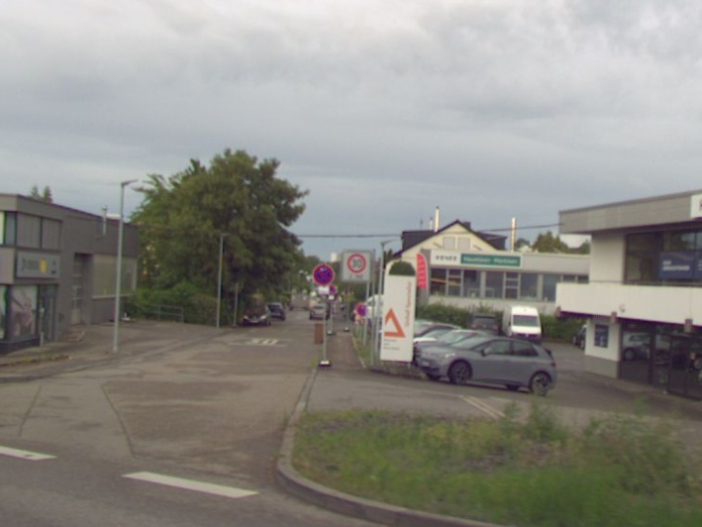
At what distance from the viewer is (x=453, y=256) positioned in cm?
7723

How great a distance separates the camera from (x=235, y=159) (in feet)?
224

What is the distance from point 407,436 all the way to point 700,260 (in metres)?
29.2

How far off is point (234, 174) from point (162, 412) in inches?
2205

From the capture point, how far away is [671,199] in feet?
116

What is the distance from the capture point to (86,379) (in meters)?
22.6

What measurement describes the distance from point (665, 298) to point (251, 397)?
22.5 m

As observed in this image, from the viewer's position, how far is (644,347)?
152 feet

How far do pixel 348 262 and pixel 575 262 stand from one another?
5204 centimetres

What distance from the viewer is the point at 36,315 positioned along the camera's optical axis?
4383cm

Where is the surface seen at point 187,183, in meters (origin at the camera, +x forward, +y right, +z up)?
(73.01, -11.88, 5.65)

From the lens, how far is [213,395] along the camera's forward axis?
58.1ft

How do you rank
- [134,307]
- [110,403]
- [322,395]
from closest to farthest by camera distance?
[110,403]
[322,395]
[134,307]

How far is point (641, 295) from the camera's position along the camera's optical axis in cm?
3735

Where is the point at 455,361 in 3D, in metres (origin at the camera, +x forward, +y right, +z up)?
(28.36, 3.05, -2.75)

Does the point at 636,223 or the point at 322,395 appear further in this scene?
the point at 636,223

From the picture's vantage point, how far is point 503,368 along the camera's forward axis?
2888 centimetres

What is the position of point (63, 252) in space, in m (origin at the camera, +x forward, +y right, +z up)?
(47.27, -13.50, 0.48)

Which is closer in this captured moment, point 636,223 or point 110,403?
point 110,403

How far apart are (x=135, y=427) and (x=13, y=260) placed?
30.1 m

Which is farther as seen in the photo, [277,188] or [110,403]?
[277,188]

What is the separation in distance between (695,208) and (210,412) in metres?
24.0

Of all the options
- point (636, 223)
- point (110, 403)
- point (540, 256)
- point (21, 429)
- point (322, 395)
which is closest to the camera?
point (21, 429)
